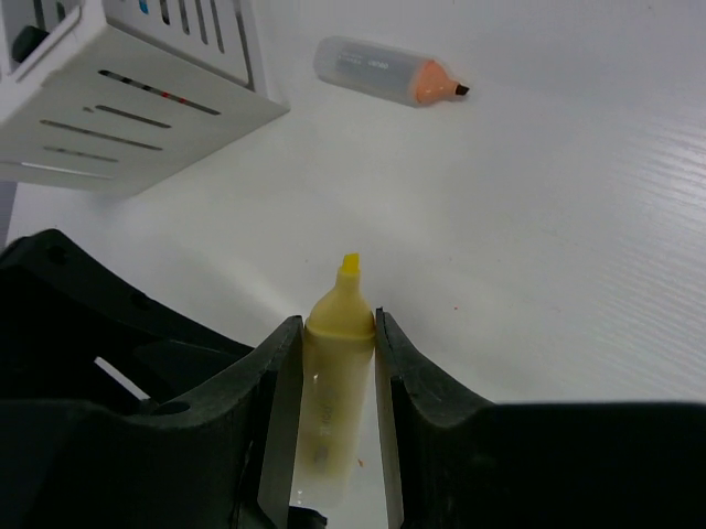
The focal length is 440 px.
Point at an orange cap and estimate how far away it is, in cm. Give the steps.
Pixel: (435, 85)
Edge pixels: (424, 104), (448, 74)
Size in the image = √((448 − 424)² + (104 − 74)²) = 38 px
Actual size ≈ 2.0 cm
Distance = focal length × actual size ÷ size in the image = 440 × 2.0 ÷ 38 = 23.2 cm
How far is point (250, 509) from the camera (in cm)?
7.1
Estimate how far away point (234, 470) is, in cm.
6.1
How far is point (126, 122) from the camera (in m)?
0.266
